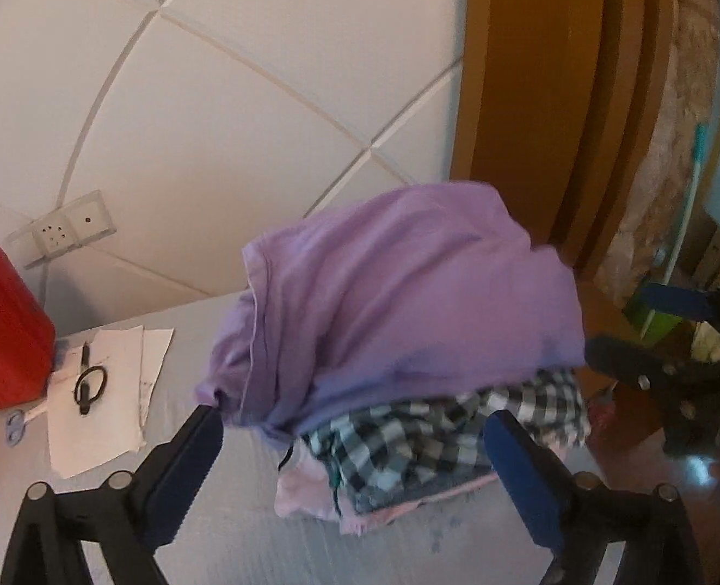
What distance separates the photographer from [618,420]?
2.961 ft

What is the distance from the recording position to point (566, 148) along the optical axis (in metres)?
0.49

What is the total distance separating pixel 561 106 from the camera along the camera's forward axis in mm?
429

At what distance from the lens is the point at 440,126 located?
525 mm

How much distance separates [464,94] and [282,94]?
0.897 feet

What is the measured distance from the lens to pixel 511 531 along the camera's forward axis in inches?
9.71

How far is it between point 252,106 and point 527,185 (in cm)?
47.4

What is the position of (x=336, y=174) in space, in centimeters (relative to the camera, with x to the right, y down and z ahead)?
(-4.0, -20.0, 54.5)

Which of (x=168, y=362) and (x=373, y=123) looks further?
(x=373, y=123)

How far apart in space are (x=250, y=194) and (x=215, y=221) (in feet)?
0.26

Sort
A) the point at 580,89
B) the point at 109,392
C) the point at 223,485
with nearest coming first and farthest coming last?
the point at 223,485 → the point at 109,392 → the point at 580,89

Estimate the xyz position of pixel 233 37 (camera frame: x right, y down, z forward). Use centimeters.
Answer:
(-16.7, -35.2, 33.4)

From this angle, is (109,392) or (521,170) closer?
(109,392)

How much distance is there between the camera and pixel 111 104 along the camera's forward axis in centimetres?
32.8

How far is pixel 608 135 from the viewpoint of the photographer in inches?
17.14

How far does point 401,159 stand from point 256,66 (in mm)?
293

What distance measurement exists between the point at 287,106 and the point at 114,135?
272 mm

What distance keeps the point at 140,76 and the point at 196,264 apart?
14.16 inches

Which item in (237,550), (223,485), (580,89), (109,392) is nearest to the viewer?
(237,550)

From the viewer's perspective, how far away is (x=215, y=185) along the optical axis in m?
0.49

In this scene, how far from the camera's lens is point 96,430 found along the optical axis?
31.5 cm

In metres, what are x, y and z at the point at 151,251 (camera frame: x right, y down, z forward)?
(-0.379, -0.081, 0.522)

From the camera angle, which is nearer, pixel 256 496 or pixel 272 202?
pixel 256 496
